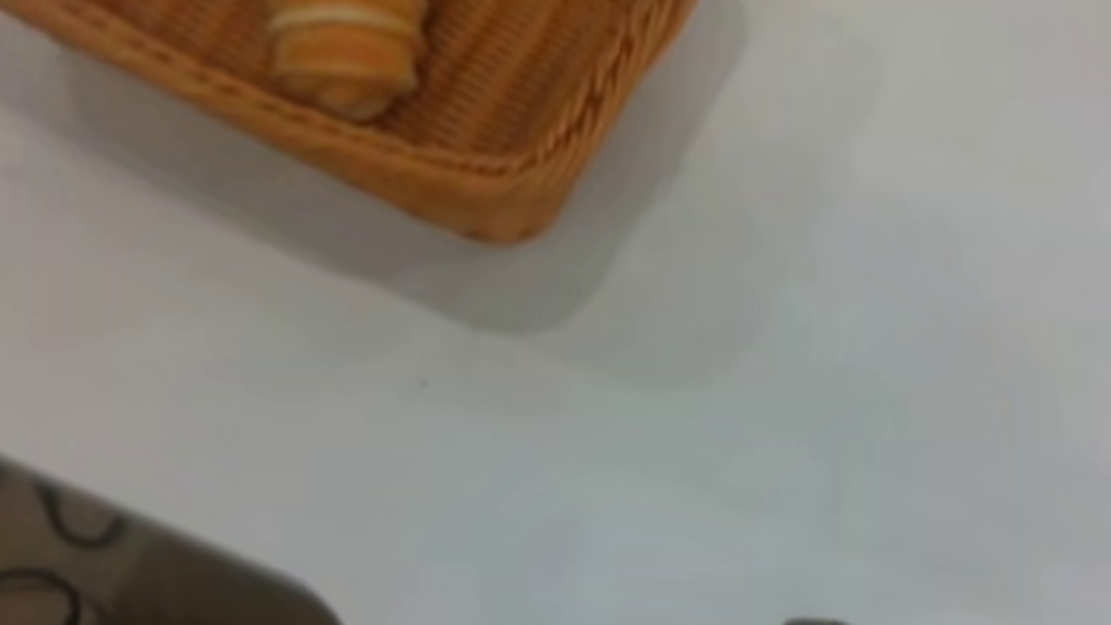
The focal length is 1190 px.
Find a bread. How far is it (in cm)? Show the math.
Pixel: (347, 10)
Opposite edges: (267, 25), (422, 25)
Size in the image = 422 − 267 = 155 px
Real size ≈ 5.7 cm
Depth = focal length × real size / size in the image = 1190 × 5.7 / 155 = 43.8 cm
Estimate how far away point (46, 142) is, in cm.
47.8
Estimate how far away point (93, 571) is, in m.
1.323
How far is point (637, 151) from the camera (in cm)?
49.4
